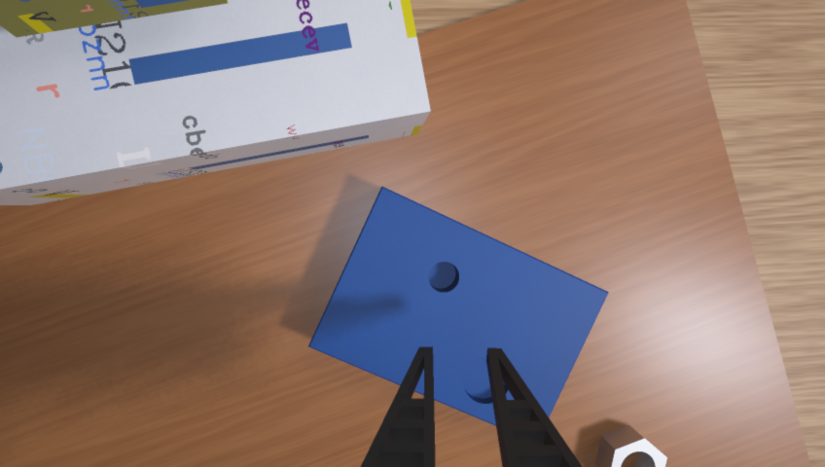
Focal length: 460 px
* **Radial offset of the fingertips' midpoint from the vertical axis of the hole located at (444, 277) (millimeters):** 17 millimeters
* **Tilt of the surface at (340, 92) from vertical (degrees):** 90 deg
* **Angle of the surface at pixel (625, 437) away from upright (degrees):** 0 deg
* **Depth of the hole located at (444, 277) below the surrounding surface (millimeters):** 7 millimeters
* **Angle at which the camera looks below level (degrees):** 84 deg
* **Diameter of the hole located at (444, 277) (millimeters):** 10 millimeters
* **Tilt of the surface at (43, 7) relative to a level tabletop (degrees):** 75 deg
